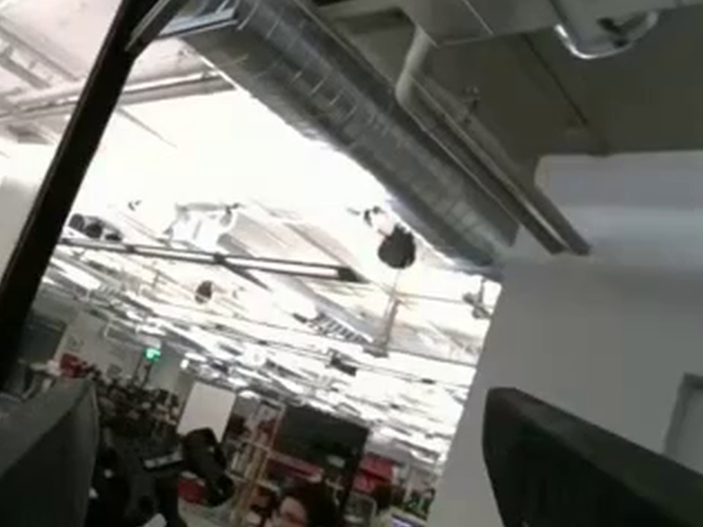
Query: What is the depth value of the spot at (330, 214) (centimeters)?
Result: roughly 409 cm
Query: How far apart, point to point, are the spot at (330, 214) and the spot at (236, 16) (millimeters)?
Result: roughly 1863 mm
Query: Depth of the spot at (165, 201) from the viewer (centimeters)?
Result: roughly 479 cm
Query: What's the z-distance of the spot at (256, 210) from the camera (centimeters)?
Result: roughly 433 cm
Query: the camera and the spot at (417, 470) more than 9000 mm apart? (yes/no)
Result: no
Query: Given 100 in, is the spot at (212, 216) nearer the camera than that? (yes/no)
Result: no
